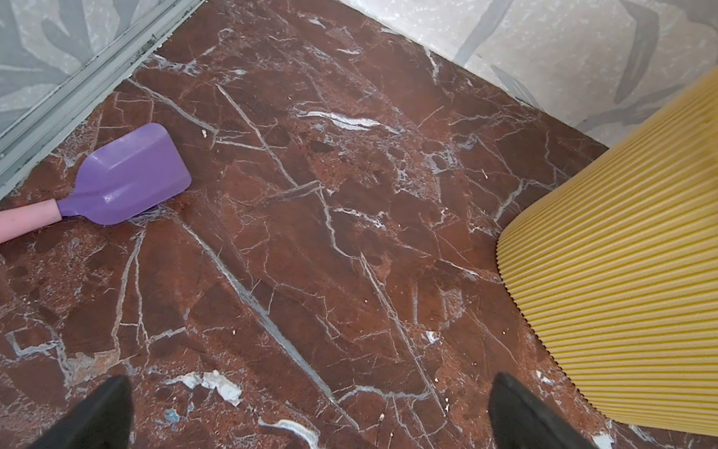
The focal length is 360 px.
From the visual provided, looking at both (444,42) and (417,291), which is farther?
(444,42)

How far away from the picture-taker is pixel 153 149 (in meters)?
0.29

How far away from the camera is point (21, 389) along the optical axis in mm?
218

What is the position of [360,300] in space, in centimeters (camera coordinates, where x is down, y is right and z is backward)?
(6.3, -0.1, -33.2)

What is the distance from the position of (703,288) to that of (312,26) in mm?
434

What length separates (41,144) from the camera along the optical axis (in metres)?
0.29

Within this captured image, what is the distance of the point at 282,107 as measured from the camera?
0.38m

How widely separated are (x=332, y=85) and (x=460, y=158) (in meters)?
0.17

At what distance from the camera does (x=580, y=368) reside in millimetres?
360

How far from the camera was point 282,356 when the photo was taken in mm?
289

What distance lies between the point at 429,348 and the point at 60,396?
0.28 m

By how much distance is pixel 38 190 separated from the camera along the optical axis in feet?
0.86

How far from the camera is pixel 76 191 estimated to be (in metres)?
0.27

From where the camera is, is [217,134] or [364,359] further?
[217,134]

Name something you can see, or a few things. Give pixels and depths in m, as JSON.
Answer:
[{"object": "bin", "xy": [658, 317], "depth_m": 0.283}, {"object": "purple scoop", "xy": [126, 176], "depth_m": 0.275}]

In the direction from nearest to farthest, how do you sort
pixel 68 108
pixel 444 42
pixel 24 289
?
pixel 24 289, pixel 68 108, pixel 444 42

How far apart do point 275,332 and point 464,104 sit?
1.213 feet

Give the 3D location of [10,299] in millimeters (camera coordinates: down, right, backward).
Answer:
(51, -252, -231)
